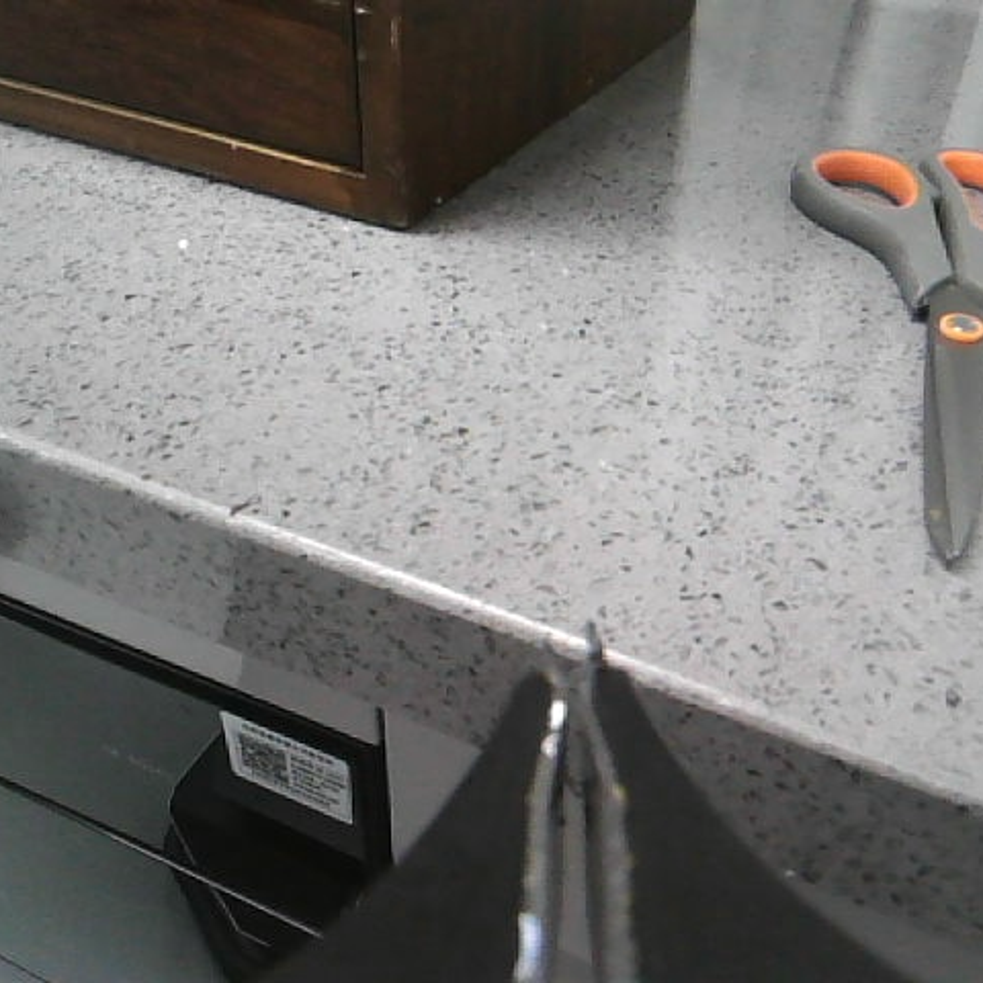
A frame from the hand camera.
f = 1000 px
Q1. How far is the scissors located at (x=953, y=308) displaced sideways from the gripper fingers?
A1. right by 10.2 centimeters

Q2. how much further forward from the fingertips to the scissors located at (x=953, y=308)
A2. 16.7 centimeters

